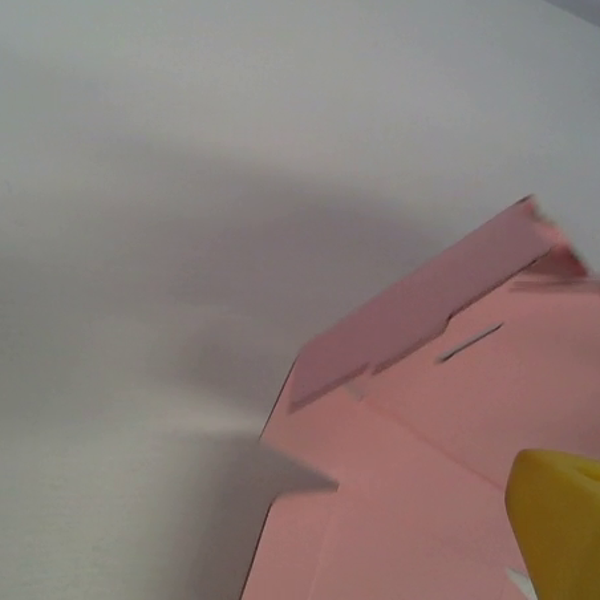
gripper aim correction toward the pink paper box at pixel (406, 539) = right 7.9 centimeters; down 16.7 centimeters
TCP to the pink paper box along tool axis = 11.5 centimeters
